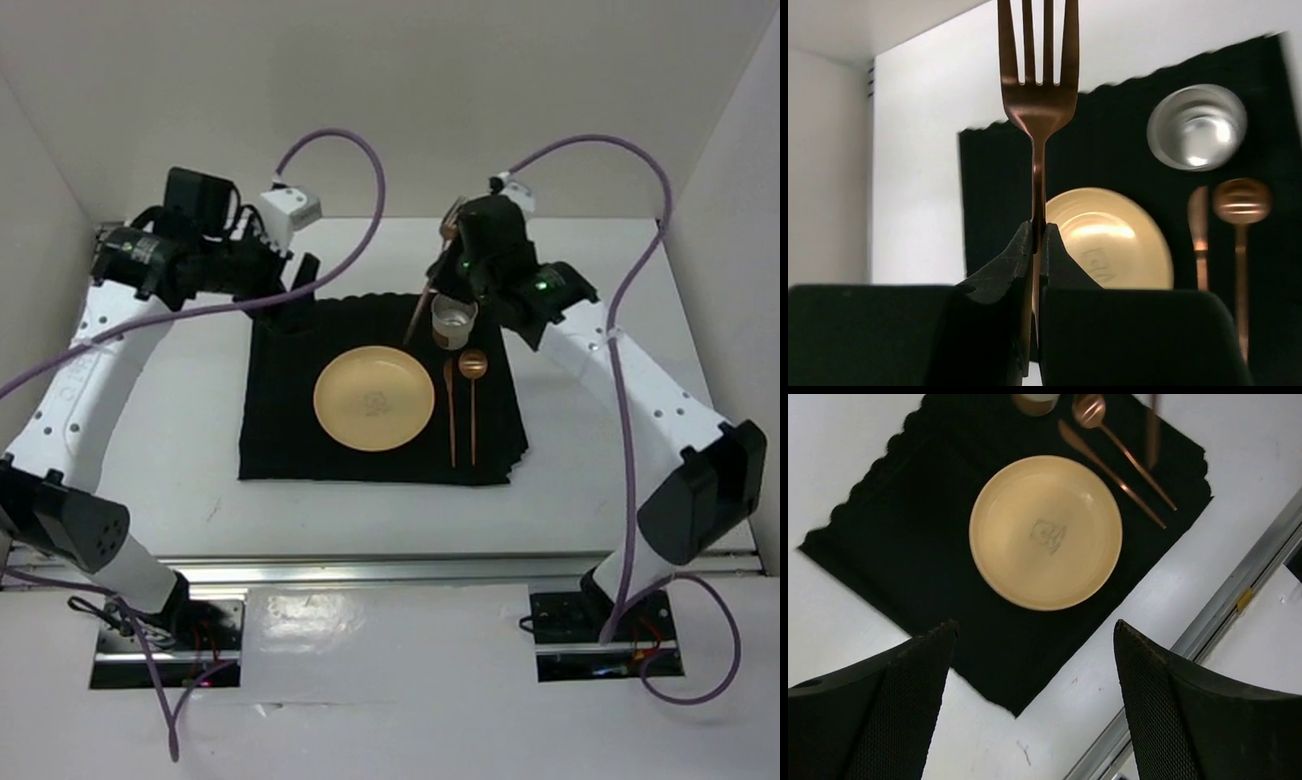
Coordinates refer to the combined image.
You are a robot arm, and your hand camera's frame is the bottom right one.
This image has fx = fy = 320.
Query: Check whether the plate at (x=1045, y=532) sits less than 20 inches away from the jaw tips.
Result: Yes.
